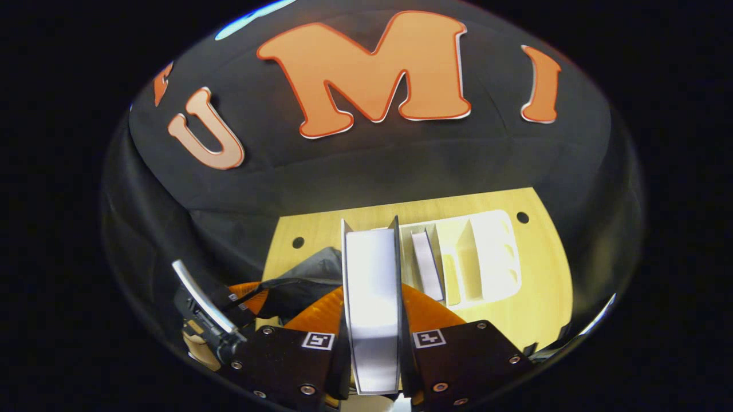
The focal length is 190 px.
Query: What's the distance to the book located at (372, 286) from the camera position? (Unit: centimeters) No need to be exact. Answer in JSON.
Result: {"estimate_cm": 10}
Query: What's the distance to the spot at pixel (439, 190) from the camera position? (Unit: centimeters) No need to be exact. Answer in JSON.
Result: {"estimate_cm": 58}
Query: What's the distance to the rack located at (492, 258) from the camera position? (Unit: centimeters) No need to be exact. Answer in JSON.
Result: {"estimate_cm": 33}
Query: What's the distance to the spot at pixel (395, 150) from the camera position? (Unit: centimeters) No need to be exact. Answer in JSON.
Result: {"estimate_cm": 41}
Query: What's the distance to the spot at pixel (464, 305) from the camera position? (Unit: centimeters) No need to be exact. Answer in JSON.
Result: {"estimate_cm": 39}
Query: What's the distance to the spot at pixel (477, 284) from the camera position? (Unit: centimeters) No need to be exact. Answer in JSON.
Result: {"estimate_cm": 33}
